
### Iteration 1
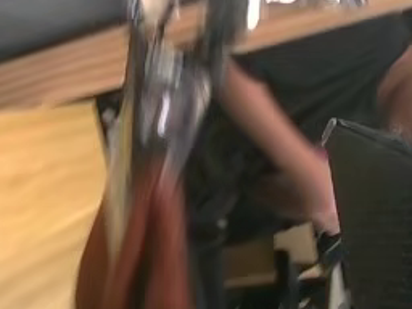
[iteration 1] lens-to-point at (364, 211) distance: 4.2 in.
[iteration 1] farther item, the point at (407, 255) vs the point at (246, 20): The point at (246, 20).

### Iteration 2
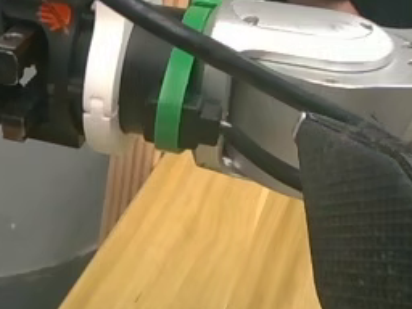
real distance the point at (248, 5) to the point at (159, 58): 1.6 in.
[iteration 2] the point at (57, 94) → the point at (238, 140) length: 2.4 in.
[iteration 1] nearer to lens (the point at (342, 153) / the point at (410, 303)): The point at (410, 303).
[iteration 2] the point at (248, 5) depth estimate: 8.7 in.
